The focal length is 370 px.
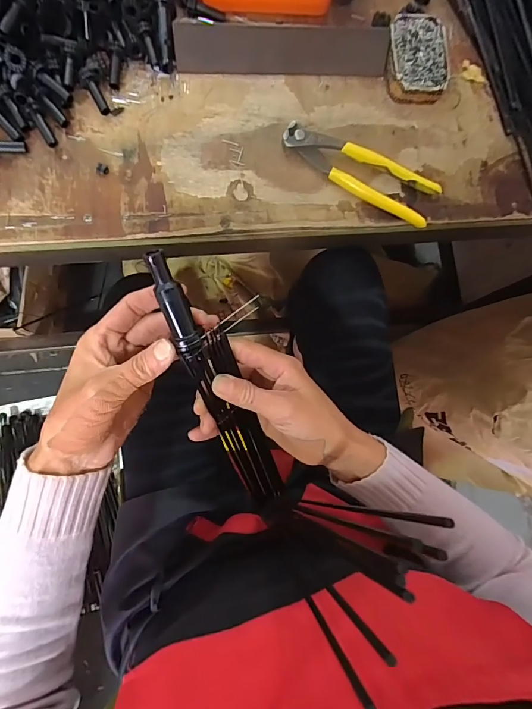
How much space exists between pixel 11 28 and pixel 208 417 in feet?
1.258

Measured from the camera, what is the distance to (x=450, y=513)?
334 mm

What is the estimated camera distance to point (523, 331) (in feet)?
1.907

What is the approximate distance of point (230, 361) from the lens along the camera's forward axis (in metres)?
0.277

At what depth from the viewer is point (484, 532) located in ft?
1.129

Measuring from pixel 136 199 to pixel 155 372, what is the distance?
192 millimetres

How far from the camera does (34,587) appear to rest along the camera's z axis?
0.895ft

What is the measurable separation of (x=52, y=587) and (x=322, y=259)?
0.414 m

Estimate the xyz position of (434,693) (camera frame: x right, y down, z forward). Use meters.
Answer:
(0.080, 0.161, 0.173)

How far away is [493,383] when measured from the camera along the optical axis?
0.572 metres

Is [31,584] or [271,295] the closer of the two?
[31,584]

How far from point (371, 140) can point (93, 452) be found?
1.305 ft

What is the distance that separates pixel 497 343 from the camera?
61.1cm

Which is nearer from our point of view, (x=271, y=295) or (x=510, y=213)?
(x=510, y=213)

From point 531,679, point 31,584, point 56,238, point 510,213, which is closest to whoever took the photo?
point 531,679

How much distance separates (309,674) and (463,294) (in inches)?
37.58

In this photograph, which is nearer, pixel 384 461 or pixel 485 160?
pixel 384 461

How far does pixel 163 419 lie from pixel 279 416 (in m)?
0.181

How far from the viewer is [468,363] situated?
633 millimetres

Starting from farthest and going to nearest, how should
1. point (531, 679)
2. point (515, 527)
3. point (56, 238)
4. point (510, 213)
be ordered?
point (515, 527) > point (510, 213) > point (56, 238) > point (531, 679)

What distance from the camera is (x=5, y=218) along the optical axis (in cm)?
33.3

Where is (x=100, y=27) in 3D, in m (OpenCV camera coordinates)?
(-0.162, -0.321, 0.358)

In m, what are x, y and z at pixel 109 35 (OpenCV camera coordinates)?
(-0.154, -0.315, 0.361)
